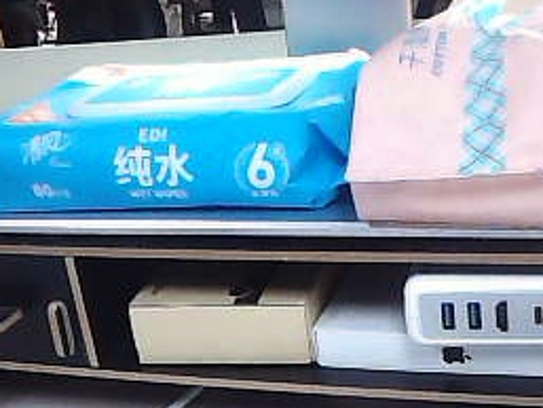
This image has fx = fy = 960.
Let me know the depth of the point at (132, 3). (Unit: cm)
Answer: Roughly 356.5 cm from the viewpoint.
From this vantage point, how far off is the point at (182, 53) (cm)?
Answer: About 65.7 cm from the camera.
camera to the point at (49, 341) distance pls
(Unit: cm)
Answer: Its depth is about 47.2 cm.
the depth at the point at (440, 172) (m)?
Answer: Close to 0.369 m.
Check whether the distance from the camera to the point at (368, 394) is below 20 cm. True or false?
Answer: False
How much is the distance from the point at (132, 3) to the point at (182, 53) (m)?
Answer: Around 3.005 m.
